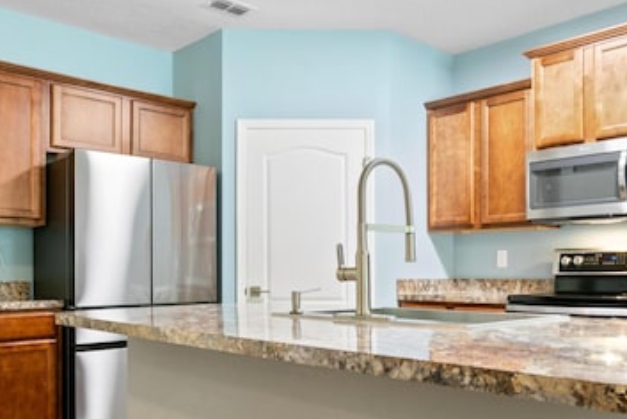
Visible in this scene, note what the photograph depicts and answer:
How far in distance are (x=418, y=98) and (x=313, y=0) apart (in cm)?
111

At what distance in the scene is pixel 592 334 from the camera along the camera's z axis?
140 cm

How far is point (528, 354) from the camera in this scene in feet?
3.56

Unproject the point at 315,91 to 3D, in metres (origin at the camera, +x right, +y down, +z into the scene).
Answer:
(0.03, -0.82, 4.58)

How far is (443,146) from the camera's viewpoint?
463cm

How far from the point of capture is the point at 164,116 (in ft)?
15.6

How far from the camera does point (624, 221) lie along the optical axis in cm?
369

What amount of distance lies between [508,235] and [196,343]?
336 centimetres

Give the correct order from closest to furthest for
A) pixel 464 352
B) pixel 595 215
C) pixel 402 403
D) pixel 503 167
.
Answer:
pixel 464 352 → pixel 402 403 → pixel 595 215 → pixel 503 167

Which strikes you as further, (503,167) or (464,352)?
(503,167)

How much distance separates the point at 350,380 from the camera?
1586mm

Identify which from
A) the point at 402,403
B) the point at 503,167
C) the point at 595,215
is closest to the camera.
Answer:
the point at 402,403

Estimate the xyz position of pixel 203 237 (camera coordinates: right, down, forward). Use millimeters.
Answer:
(-727, 197, 4369)

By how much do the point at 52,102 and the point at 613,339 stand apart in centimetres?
386

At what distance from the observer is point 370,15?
14.3 ft

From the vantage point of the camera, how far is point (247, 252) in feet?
14.7

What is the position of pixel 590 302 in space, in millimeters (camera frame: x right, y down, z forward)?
(1539, 514, 3323)

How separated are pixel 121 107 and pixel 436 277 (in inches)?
99.0

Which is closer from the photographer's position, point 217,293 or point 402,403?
point 402,403

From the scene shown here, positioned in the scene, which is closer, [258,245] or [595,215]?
[595,215]

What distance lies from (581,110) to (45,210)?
3.35 meters

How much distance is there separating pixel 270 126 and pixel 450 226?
145 cm

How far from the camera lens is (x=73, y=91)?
14.3ft
